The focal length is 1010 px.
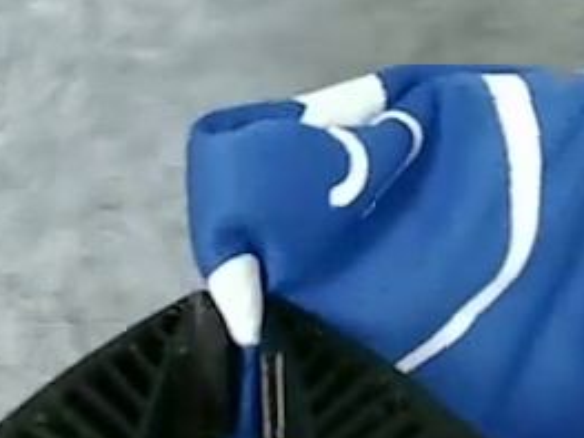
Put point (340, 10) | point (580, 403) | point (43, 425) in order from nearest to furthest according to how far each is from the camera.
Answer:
point (43, 425) → point (580, 403) → point (340, 10)

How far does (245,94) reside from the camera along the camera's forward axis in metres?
0.179

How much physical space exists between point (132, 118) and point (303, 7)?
36 mm

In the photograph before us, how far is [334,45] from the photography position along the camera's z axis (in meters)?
0.178

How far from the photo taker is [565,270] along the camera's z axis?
0.134 metres

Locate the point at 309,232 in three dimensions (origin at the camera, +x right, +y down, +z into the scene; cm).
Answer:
(0.2, 0.2, 13.4)

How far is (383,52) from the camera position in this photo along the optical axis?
0.588 ft

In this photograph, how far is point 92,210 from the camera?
18.2 cm

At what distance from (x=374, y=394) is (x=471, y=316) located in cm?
3.0

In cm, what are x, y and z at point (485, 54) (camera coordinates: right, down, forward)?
(3.5, -3.0, 18.1)

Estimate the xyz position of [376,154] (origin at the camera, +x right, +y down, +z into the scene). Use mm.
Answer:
(11, -9, 135)

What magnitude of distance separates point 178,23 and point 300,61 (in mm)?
23

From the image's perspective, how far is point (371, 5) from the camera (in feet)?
0.582

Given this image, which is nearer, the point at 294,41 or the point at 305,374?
the point at 305,374

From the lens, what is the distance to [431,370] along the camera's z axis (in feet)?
0.441

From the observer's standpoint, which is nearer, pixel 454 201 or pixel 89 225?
pixel 454 201

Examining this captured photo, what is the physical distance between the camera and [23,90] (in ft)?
0.581

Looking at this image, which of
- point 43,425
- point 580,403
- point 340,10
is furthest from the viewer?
point 340,10

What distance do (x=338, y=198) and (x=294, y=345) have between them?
0.023 m

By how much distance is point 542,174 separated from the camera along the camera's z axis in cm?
13.5

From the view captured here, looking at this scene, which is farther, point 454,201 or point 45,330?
point 45,330

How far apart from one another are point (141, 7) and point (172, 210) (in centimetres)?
3.6

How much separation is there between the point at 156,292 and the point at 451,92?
0.240 feet
